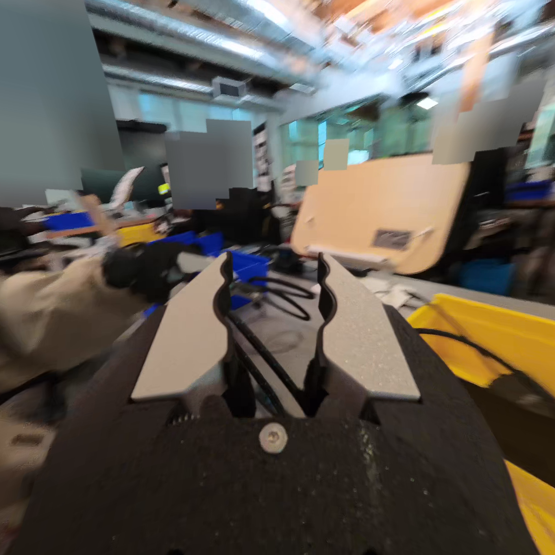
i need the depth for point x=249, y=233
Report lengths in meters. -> 1.570
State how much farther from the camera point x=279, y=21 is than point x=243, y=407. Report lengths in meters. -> 2.660
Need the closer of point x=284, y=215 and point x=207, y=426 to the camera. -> point x=207, y=426
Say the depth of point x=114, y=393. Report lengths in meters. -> 0.062
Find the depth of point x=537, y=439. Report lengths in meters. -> 0.217
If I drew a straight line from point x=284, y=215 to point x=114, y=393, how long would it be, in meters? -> 4.480
